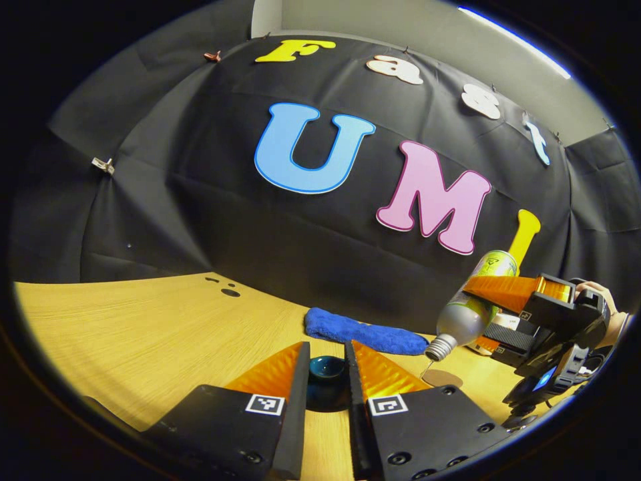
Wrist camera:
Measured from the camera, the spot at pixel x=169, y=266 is 56.1 cm away.
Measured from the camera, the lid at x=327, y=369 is 11.6 cm away.
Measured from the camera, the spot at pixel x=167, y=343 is 19.2 cm away.
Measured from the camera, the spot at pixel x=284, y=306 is 56.3 cm away.
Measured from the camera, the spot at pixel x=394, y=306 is 59.1 cm away.
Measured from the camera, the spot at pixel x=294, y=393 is 7.1 cm away.
